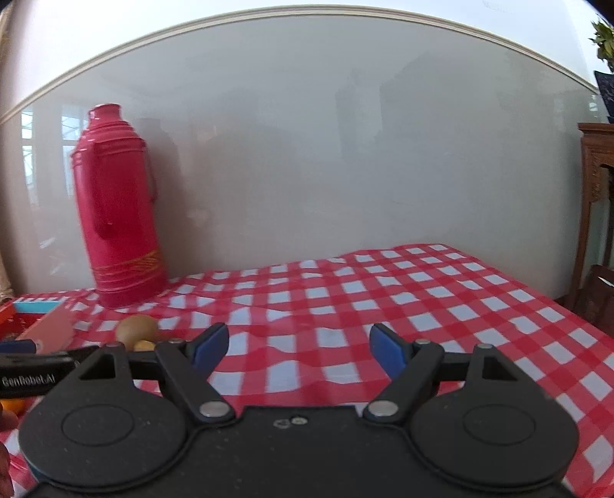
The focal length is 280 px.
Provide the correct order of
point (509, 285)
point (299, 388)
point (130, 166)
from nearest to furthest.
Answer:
1. point (299, 388)
2. point (509, 285)
3. point (130, 166)

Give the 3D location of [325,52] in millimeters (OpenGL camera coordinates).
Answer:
(54, 432, -479)

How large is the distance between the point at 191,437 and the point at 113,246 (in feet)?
1.53

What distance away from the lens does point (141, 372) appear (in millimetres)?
81

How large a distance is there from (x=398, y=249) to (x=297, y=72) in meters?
0.42

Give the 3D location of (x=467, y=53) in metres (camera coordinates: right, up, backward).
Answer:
(0.418, 0.514, -0.480)

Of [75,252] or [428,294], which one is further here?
[75,252]

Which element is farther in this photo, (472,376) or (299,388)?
(299,388)

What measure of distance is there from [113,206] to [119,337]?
0.23 m

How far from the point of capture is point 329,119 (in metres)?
0.52

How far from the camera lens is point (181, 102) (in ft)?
1.60

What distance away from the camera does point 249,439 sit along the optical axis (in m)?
0.05

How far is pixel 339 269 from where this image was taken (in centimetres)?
49.8

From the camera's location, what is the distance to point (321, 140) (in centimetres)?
53.3

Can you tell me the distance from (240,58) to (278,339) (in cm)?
53.7

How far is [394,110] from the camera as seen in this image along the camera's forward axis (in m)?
0.52

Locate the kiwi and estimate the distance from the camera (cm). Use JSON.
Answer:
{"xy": [135, 330], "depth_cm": 29.1}

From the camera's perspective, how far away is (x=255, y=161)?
0.54m
